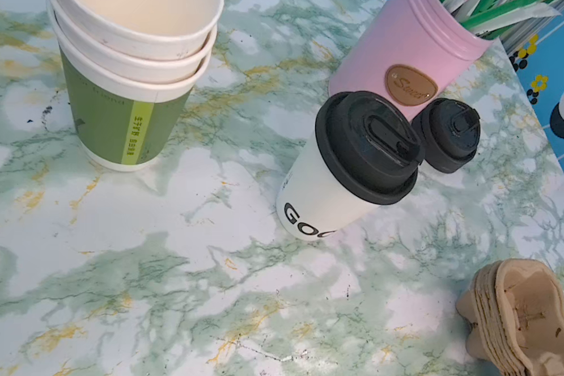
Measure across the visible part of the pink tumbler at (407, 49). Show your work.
Physical size ≈ 9.7 cm
Edges: (371, 23), (451, 82)
Apparent size = √((451 − 371)² + (82 − 23)²) = 99 px
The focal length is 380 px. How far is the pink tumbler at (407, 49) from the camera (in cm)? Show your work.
Distance = focal length × physical size / apparent size = 380 × 9.7 / 99 = 37.2 cm
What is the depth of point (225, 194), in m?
0.342
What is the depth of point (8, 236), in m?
0.253
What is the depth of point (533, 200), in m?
0.610
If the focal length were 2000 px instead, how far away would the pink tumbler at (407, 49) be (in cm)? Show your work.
Distance = focal length × physical size / apparent size = 2000 × 9.7 / 99 = 196.0 cm
